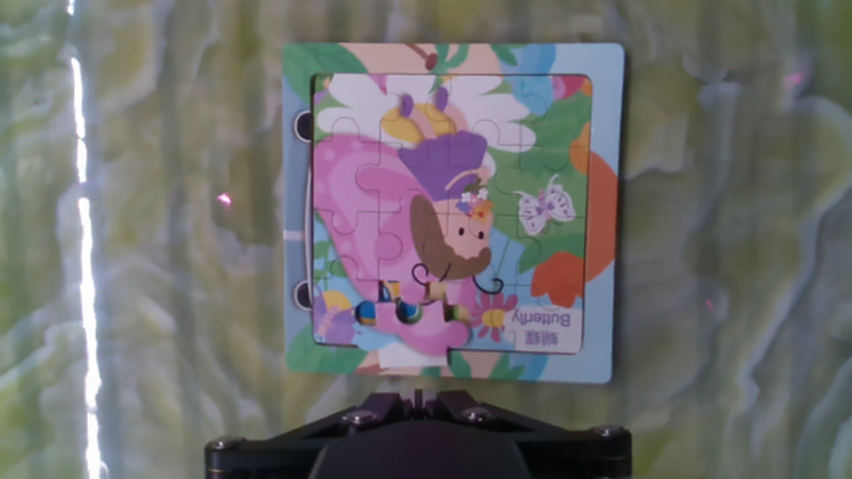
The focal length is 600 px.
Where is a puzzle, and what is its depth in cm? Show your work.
Position in the image: (454, 153)
Endpoints: (453, 45), (453, 375)
Apparent size = 375 − 45 = 330 px
Physical size ≈ 14.7 cm
Depth = focal length × physical size ÷ apparent size = 600 × 14.7 ÷ 330 = 26.7 cm
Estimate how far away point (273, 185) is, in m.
0.28
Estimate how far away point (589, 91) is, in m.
0.26
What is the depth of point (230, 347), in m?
0.28
